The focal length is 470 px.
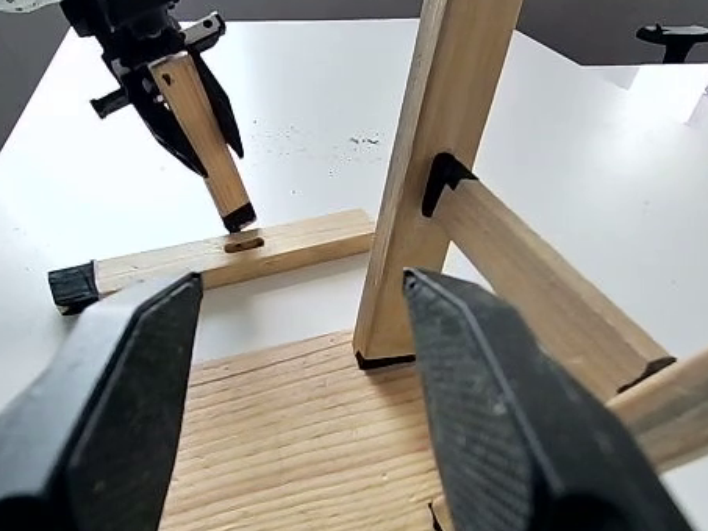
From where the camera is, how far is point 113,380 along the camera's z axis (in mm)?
62

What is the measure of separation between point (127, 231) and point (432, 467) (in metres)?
0.282

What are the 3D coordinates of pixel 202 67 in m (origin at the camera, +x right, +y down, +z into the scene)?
(-0.098, -0.128, 0.298)

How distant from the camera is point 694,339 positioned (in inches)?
12.93

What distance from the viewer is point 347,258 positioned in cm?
36.2

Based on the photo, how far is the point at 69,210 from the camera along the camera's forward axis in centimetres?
37.7

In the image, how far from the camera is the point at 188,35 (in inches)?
11.51

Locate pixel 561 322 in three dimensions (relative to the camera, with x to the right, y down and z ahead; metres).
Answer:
(0.066, 0.018, 0.158)

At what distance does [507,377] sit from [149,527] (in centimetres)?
5.8

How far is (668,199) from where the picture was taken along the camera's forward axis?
1.503 ft

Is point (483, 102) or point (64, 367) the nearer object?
point (64, 367)

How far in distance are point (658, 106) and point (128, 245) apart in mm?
649

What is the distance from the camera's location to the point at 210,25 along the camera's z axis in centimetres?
30.1

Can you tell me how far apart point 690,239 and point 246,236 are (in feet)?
1.190

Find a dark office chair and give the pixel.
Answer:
[671,36]

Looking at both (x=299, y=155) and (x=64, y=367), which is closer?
(x=64, y=367)

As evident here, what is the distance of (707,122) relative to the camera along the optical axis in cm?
60.3

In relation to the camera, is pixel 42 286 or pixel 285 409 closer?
pixel 285 409
